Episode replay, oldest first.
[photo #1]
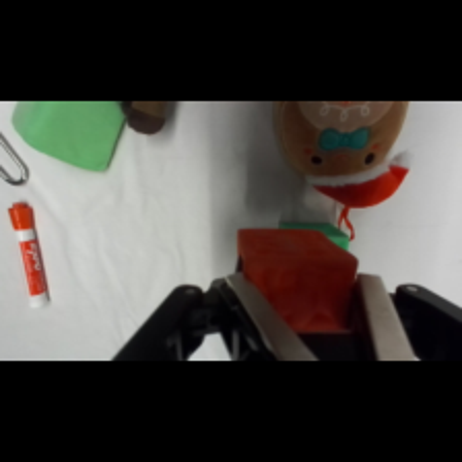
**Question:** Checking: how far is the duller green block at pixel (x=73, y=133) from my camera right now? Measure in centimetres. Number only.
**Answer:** 23

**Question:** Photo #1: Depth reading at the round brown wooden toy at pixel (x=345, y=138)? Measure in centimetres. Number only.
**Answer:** 18

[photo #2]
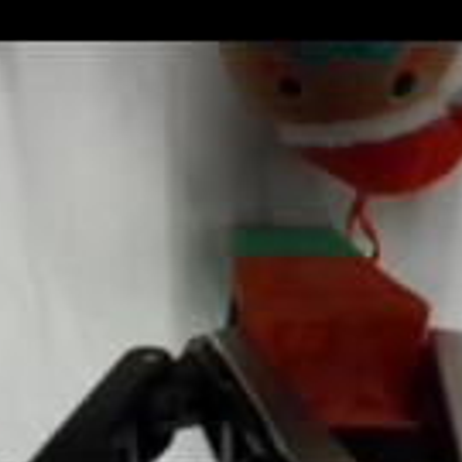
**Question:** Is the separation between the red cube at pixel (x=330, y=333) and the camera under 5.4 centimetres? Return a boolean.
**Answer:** false

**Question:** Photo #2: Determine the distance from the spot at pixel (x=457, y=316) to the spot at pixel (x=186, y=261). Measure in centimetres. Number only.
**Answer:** 15

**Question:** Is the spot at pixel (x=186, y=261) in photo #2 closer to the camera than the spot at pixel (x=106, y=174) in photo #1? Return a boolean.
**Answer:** true

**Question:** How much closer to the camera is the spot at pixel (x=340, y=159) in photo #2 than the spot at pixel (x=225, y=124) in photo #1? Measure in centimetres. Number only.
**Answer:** 8

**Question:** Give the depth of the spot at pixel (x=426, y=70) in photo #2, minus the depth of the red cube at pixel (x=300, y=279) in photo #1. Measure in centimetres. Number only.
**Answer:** 3

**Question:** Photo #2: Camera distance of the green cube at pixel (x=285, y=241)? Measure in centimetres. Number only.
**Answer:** 20

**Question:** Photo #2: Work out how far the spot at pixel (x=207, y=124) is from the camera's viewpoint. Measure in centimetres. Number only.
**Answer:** 21

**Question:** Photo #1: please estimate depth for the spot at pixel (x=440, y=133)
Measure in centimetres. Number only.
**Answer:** 24

